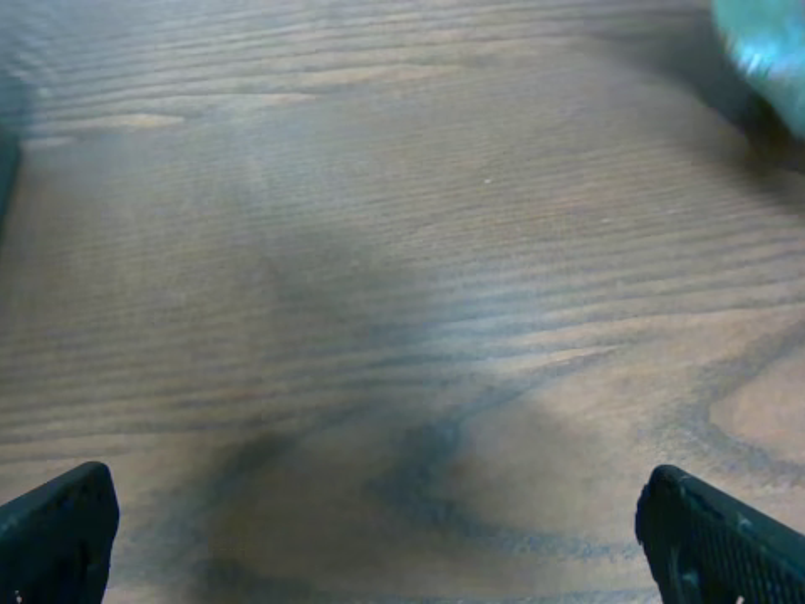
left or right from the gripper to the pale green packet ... right
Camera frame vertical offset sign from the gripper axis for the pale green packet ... up
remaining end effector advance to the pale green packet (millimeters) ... 179
